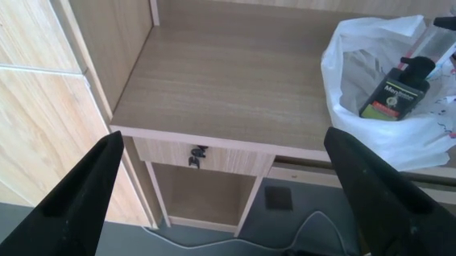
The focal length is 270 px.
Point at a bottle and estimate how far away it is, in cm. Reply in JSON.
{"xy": [403, 88], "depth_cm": 42.5}
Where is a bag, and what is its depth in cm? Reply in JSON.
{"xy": [412, 141], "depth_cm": 39.3}
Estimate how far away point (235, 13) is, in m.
0.710
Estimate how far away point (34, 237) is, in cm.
7.4
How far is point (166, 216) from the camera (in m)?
0.992
